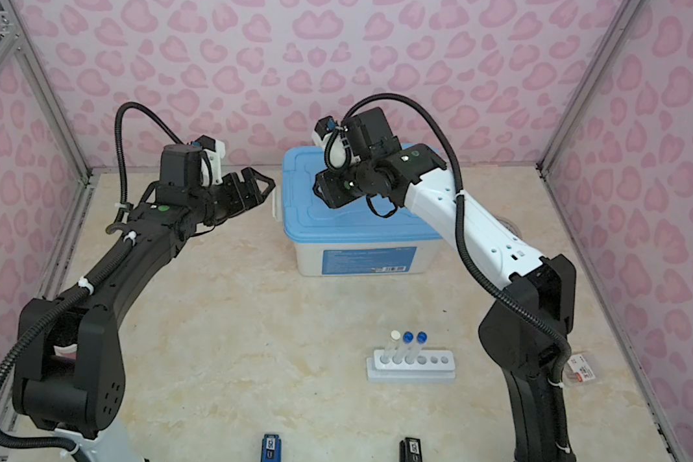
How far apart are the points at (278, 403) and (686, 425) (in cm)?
71.2
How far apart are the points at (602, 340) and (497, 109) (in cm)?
53.9
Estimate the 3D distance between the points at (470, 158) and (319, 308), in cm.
59.3
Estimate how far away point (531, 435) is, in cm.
62.7
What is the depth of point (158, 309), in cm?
98.5
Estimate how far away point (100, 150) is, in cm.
122.3
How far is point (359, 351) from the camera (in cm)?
92.0
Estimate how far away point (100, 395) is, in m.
0.476
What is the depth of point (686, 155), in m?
0.853
